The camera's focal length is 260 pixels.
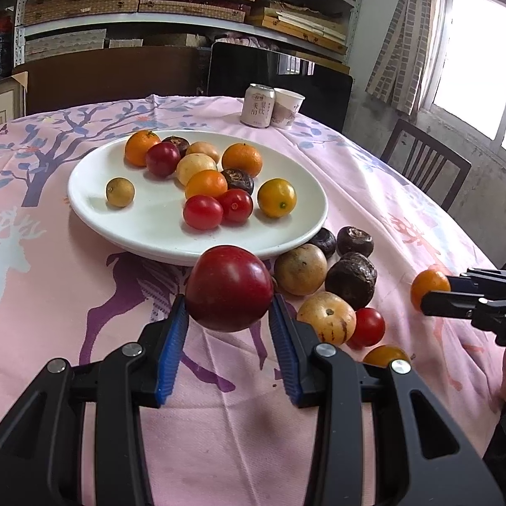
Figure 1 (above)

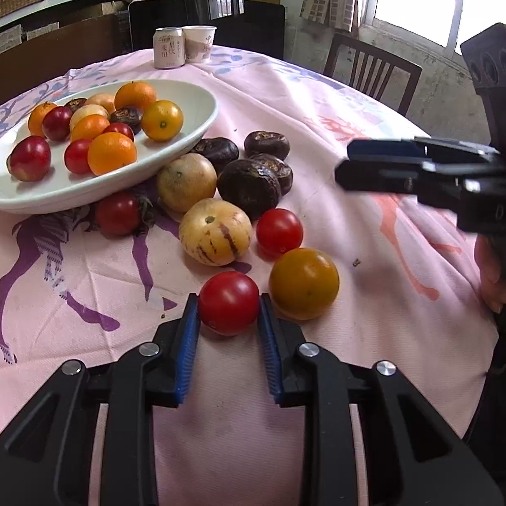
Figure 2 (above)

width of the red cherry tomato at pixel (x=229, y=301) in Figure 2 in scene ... 2.7 centimeters
